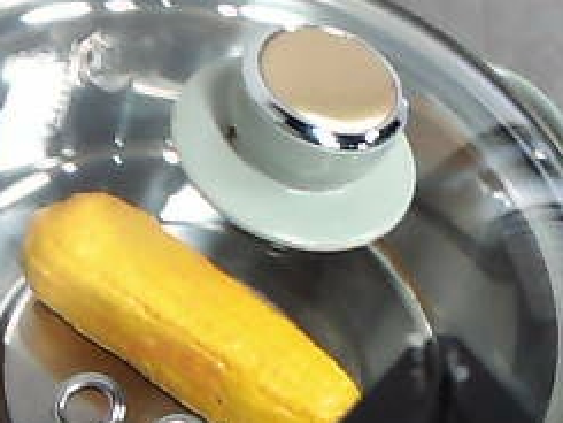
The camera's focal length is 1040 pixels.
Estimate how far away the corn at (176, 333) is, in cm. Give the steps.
Real size ≈ 4.2 cm
Edge pixels: (144, 377), (222, 271)
Apparent size = sqrt((222 - 144)^2 + (377 - 271)^2) = 132 px
Distance from the camera = focal length * real size / apparent size = 1040 * 4.2 / 132 = 33.1 cm
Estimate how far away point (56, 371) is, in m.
0.332
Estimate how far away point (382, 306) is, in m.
0.414
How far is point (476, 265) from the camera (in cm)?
39.7
